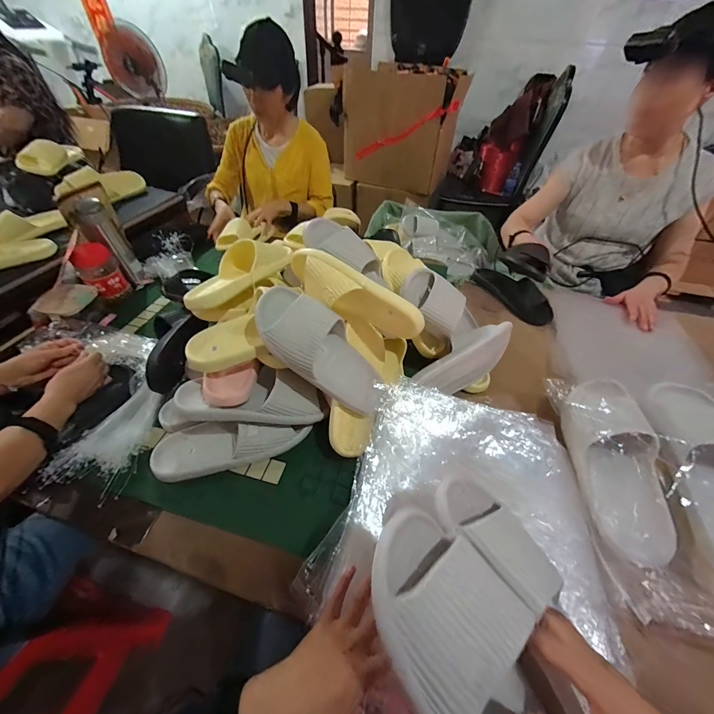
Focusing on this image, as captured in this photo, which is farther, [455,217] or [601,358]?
[455,217]

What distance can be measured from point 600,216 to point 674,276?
28.1cm

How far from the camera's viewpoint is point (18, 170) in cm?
93.9

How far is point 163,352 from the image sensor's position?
53.1 cm

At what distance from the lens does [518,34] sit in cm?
162.2

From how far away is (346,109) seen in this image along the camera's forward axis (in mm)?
1584

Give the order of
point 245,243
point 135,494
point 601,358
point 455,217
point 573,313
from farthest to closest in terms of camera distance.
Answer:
point 455,217 > point 573,313 > point 601,358 > point 245,243 > point 135,494

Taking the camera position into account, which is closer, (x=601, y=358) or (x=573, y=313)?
(x=601, y=358)

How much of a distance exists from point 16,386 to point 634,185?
150.5 centimetres

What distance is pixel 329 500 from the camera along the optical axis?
1.678 feet

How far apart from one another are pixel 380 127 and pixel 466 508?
1.816 metres

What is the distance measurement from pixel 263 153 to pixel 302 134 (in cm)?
15.5

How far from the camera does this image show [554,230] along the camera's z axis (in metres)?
1.033

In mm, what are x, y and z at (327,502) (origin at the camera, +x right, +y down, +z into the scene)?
(-49, 239, 510)

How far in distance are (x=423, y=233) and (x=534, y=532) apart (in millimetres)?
918

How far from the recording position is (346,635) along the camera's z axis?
34.1 centimetres

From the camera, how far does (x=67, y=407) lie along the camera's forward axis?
54.2 centimetres

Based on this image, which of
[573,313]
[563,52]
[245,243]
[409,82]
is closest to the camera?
[245,243]

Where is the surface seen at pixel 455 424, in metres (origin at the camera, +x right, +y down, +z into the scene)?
(0.168, 0.115, 0.532)

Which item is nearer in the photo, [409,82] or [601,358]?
[601,358]

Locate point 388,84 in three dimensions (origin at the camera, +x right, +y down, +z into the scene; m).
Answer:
(0.149, -1.271, 1.453)

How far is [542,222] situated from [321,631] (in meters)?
1.259

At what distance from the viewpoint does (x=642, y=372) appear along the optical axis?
0.724 metres
